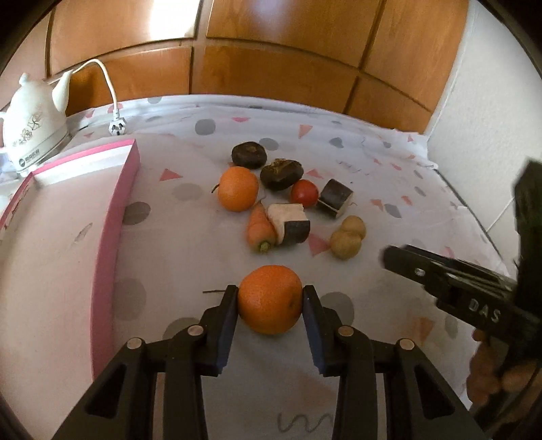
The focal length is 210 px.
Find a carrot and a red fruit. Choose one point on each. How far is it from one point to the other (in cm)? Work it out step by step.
Carrot: pixel (260, 231), depth ~ 15.4 cm
Red fruit: pixel (304, 193), depth ~ 20.0 cm
Difference across the image ~ 5.6 cm
Depth difference = 20.0 - 15.4 = 4.6 cm
Distance = sqrt(difference across the image**2 + depth difference**2) = sqrt(5.6**2 + 4.6**2) = 7.2 cm
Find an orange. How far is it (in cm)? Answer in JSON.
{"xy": [270, 297], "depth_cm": 10.2}
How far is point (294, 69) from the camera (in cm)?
35.3
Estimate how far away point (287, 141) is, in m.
0.307
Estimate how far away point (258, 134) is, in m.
0.297
